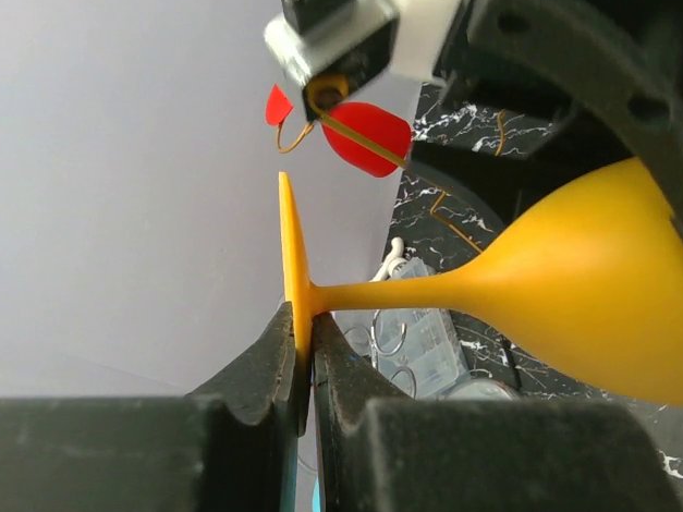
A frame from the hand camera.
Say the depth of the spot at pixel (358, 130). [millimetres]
543 millimetres
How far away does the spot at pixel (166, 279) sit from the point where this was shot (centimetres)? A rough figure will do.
65 centimetres
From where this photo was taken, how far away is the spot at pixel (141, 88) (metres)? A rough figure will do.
0.65 metres
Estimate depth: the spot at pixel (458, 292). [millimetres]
144 millimetres
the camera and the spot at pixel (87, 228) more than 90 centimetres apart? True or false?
false
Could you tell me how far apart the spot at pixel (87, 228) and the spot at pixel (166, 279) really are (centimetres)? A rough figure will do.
12 centimetres
